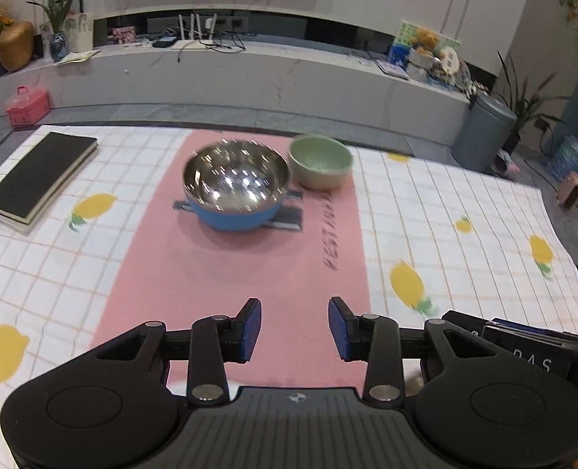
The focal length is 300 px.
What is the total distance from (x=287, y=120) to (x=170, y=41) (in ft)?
2.473

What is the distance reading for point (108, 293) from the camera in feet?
0.941

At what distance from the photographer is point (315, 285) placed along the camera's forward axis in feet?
1.097

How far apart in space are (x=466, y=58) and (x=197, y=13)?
153.1 centimetres

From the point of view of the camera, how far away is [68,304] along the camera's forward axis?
0.267 meters

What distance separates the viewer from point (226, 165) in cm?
36.9

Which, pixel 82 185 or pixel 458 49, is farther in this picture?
pixel 458 49

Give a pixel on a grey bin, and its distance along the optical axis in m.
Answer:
(485, 132), 1.204 m

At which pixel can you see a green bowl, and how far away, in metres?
[319, 161], 0.457 metres

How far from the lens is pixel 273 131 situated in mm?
1305

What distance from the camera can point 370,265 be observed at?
364 mm

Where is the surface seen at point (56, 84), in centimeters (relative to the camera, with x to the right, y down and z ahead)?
(-137.0, -87.8, 120.4)

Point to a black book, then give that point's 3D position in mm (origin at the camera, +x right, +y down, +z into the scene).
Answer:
(39, 175), at (-405, -95, 356)

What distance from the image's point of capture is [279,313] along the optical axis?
307 millimetres

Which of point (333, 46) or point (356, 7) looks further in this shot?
point (333, 46)

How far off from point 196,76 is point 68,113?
32.23 inches

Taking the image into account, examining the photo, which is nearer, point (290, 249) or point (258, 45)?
point (290, 249)

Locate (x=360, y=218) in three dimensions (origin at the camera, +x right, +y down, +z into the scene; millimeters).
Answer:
(100, -23, 416)

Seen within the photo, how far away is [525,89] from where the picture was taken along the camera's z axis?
124.7cm

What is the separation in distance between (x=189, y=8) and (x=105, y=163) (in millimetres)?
1344
